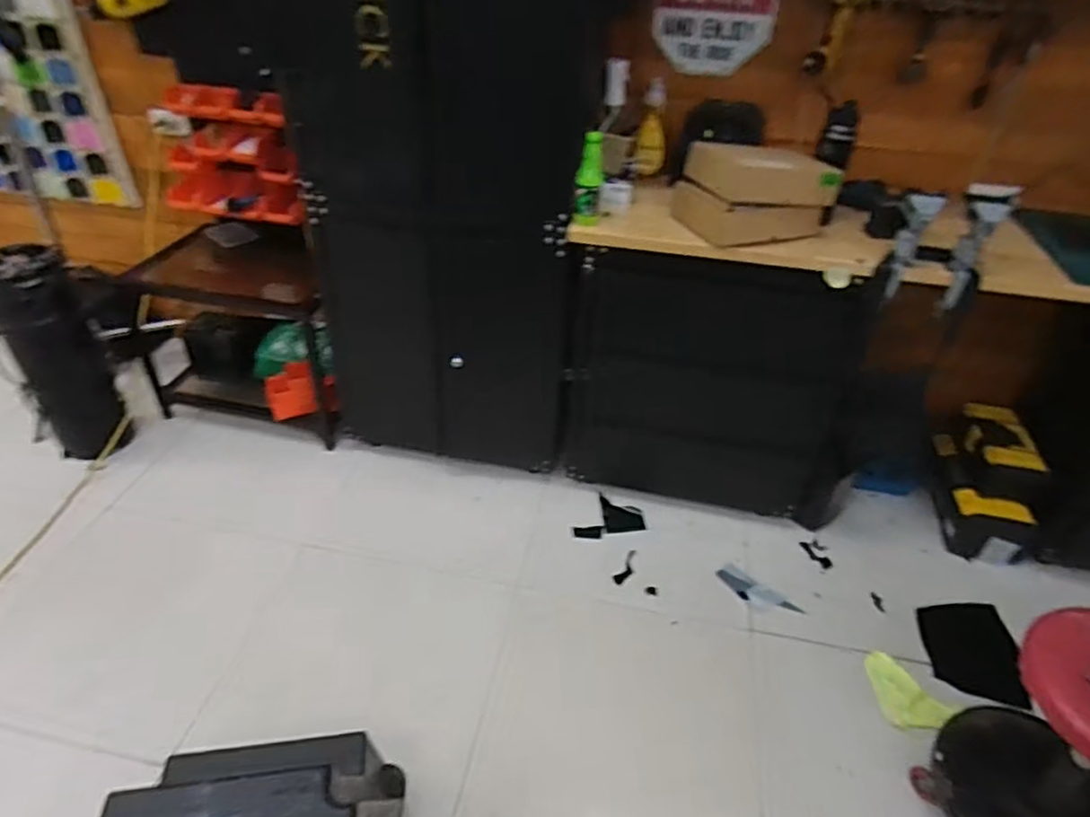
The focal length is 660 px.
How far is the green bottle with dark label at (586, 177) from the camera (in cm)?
149.4
